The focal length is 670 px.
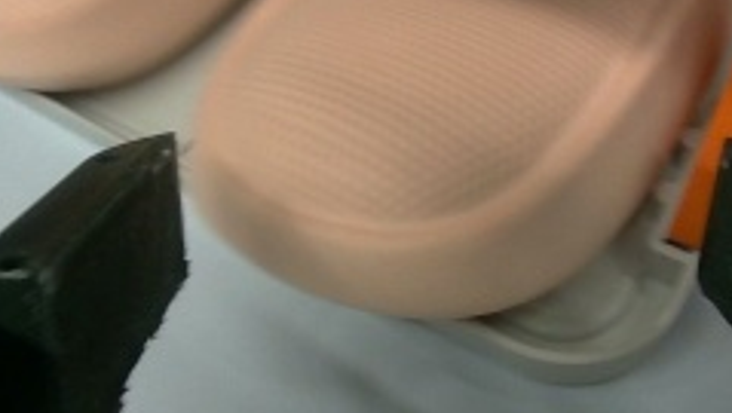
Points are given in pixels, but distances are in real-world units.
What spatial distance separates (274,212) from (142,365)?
52 millimetres

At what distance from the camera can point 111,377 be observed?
3.02 inches

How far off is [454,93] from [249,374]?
0.069 meters

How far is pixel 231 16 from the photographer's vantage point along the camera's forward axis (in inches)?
7.42

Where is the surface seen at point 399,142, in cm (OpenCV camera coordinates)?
(0.6, -1.1, 11.0)

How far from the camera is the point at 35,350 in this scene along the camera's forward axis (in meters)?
0.066

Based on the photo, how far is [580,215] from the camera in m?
0.109

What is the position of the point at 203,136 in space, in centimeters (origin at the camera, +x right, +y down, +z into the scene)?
(-3.0, -1.3, 12.4)

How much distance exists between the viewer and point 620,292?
0.125 metres

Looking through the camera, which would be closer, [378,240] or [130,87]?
[378,240]

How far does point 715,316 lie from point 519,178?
0.053m

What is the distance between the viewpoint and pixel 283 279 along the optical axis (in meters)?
0.117

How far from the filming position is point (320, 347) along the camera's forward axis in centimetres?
13.6

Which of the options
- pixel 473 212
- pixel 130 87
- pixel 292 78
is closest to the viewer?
pixel 473 212

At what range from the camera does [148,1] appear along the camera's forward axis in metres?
0.163

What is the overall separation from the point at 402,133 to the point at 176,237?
1.60 inches

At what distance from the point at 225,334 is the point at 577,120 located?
8.3cm

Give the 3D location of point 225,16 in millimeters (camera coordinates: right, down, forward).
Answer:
(-41, -55, 188)

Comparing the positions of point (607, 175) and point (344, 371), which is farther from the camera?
point (344, 371)

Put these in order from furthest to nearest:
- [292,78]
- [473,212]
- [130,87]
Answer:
[130,87] → [292,78] → [473,212]

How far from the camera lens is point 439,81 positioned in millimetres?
115

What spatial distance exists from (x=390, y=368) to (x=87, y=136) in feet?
0.342
